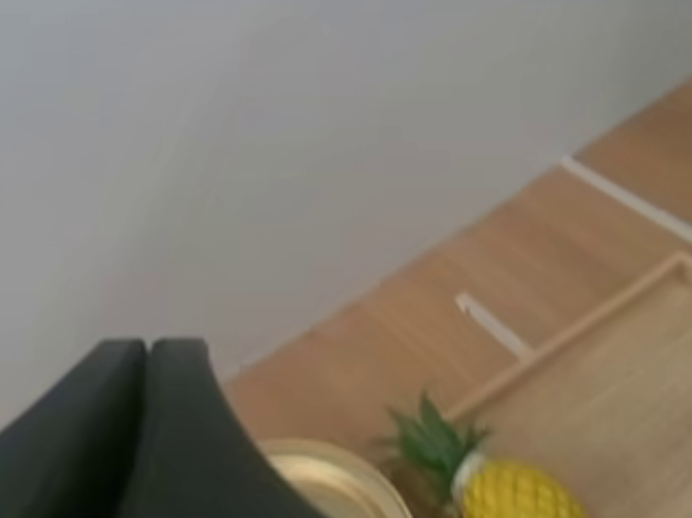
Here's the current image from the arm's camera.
Along the camera's viewing axis, the pot @ (370, 492) is fifty centimetres out.
Of the surface at (154, 130) and the surface at (332, 207), the more distant from the viewpoint is the surface at (332, 207).
Relative to the camera, the surface at (310, 200) sits at a depth of sixty-two centimetres.
In the depth comparison of the surface at (517, 490) and the surface at (563, 143), the closer one is the surface at (517, 490).
The camera is separated from the surface at (361, 321) by sixty-nine centimetres.
The surface at (326, 356) lies at roughly sixty-seven centimetres from the camera.
The Euclidean distance from the pot @ (370, 492) to the surface at (326, 356) measures eighteen centimetres.
